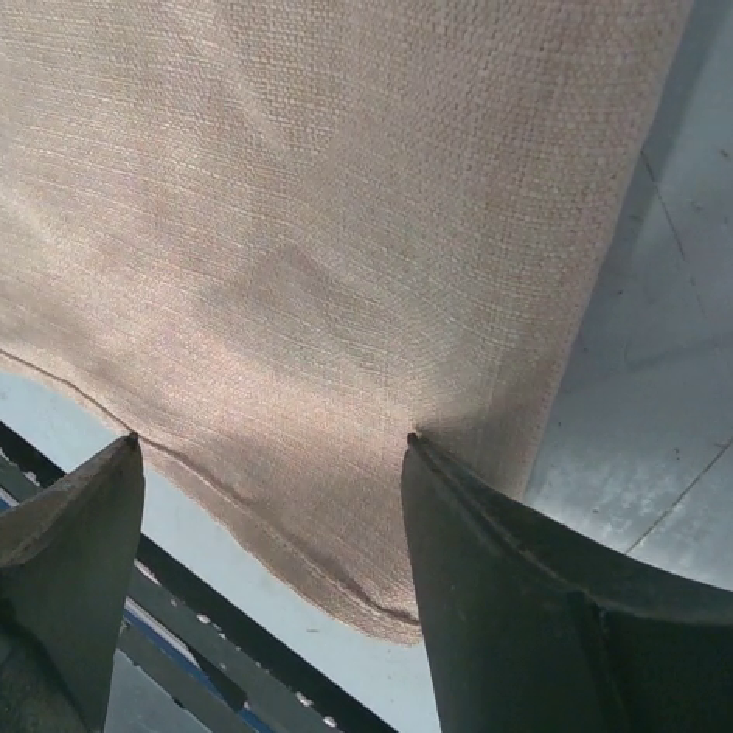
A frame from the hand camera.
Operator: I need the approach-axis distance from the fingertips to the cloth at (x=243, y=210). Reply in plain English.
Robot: Projected onto the approach axis, the distance from the fingertips to the cloth at (x=243, y=210) comes to 32 millimeters.
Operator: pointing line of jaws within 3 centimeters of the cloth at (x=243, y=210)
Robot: No.
